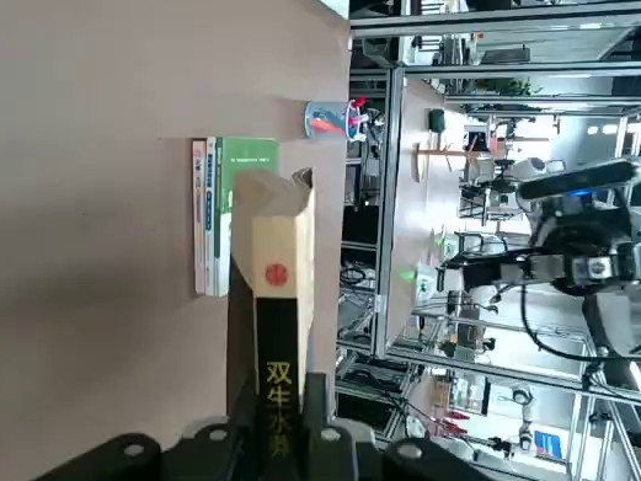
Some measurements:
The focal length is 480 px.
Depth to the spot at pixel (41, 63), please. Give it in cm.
45.5 cm
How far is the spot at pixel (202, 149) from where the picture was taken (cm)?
68.6 cm
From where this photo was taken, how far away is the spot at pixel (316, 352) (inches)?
49.9 in
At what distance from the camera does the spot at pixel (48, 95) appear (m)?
0.466 m
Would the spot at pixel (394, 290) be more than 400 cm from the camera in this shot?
Nope
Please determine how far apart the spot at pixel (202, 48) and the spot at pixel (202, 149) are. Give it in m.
0.146 m
